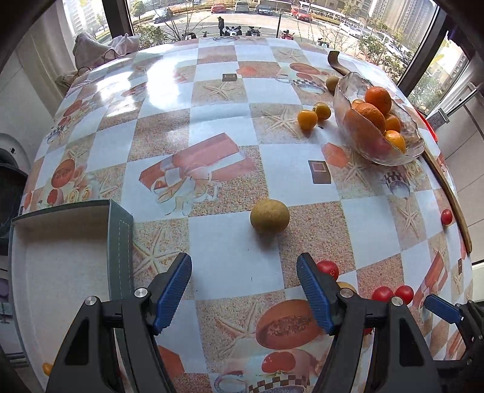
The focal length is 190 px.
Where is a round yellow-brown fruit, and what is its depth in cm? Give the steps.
Position in the image: (269, 214)
Endpoints: (250, 214), (289, 217)
Size in the image = sqrt((289 - 250)**2 + (217 - 214)**2) = 39 px
Real size ~ 2.7 cm
Depth = focal length * real size / size in the image = 190 * 2.7 / 39 = 13.2 cm
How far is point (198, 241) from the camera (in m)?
0.136
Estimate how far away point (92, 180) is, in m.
0.150
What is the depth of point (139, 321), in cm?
5.5
